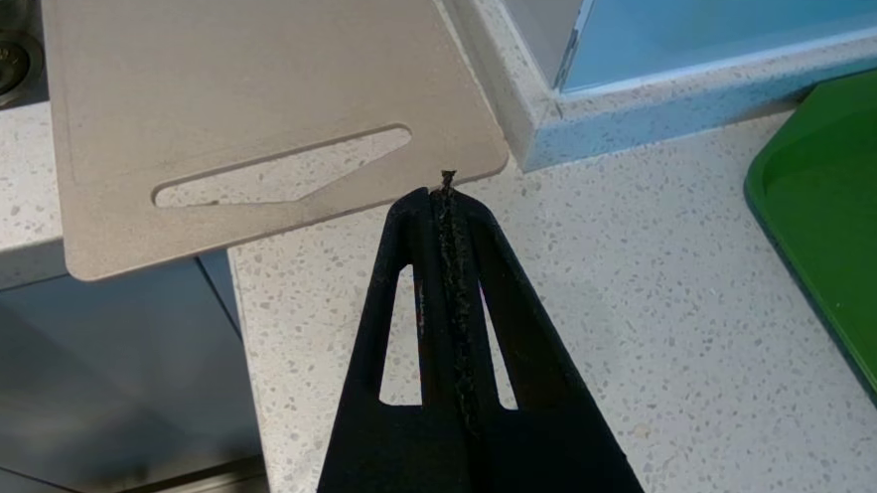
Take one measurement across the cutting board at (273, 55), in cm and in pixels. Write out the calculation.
Actual size ~ 25.2 cm
Edge pixels: (49, 78), (451, 38)
Size in pixels = sqrt((451 - 49)**2 + (78 - 38)**2) = 404 px
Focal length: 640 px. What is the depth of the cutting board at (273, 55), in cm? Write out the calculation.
Distance = focal length * actual size / size in pixels = 640 * 25.2 / 404 = 39.9 cm
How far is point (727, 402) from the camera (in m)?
0.30
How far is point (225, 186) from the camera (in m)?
0.36
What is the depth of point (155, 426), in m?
0.72
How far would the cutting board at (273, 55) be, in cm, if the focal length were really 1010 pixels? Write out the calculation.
Distance = focal length * actual size / size in pixels = 1010 * 25.2 / 404 = 63.0 cm
